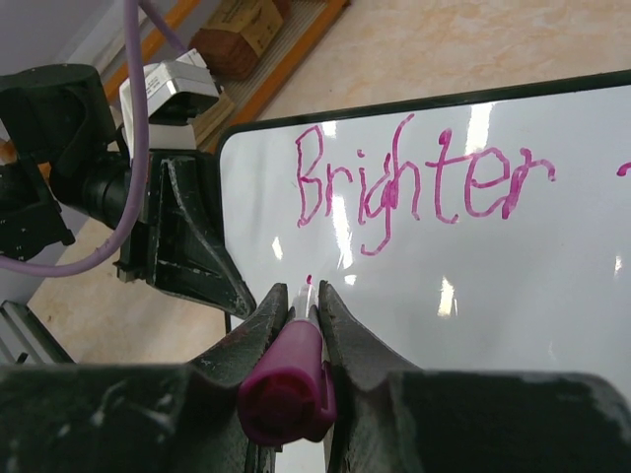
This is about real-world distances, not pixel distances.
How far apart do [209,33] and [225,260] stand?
1.527 feet

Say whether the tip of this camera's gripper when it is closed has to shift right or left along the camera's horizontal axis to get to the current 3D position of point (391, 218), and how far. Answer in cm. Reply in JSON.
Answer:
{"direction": "right", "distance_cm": 4.5}

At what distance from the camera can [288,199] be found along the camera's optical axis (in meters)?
0.242

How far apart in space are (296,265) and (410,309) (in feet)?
0.254

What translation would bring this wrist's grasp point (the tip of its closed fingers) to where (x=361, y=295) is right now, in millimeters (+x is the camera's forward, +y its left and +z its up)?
(73, -30, -12)

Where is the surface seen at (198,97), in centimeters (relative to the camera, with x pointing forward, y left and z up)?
(25.9, 7.8, 9.6)

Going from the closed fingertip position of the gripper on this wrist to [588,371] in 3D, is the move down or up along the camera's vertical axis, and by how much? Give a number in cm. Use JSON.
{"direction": "down", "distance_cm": 3.6}

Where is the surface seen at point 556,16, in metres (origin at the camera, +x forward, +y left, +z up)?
(0.415, -0.262, 0.243)

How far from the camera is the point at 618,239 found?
0.505 ft

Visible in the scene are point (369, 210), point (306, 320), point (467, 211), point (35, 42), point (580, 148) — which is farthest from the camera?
point (35, 42)

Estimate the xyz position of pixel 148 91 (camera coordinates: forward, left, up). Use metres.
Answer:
(0.245, 0.107, 0.095)

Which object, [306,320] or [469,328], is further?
[469,328]

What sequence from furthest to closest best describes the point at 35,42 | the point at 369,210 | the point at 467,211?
the point at 35,42, the point at 369,210, the point at 467,211

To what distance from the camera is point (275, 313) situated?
0.365ft

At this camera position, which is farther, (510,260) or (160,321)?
(160,321)

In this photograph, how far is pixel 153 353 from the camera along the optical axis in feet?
1.476

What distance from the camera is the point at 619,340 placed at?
0.155m

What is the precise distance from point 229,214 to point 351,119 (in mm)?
111

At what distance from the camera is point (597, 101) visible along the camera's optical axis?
0.500 feet

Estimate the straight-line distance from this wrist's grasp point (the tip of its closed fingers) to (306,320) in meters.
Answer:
0.037

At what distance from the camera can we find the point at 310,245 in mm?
238

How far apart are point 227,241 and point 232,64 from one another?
39.6 cm

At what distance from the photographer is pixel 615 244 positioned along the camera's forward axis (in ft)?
0.507

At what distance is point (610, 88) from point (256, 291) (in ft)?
0.716

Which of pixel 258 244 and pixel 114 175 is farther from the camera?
pixel 114 175

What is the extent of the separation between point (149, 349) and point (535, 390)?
0.488 meters

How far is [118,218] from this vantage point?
0.944 feet
